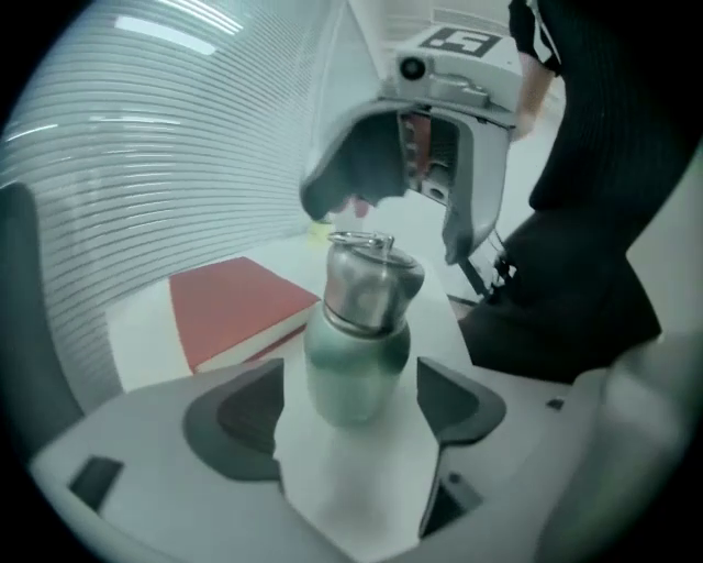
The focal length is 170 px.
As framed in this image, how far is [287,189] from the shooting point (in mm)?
584

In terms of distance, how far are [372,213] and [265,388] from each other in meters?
1.801

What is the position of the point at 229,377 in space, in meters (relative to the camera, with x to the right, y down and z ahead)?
(-0.038, 0.030, 0.040)

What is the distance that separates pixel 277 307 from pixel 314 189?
0.493ft

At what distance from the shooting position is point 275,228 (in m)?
0.593

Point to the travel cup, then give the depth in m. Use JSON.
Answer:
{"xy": [354, 364], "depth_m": 0.080}

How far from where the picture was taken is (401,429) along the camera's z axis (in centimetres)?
11.4

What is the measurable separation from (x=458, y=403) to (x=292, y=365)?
16.8cm

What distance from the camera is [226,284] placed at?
8.79 inches

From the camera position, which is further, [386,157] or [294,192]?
[294,192]

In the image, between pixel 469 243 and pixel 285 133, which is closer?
pixel 469 243

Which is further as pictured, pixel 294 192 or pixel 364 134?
pixel 294 192

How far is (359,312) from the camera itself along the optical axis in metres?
0.077

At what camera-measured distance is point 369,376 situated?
0.271 feet

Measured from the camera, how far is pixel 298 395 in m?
0.134

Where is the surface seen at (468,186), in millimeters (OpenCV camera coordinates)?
(55, -44, 63)

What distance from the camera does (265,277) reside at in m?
0.261

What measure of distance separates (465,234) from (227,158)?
55.9 centimetres
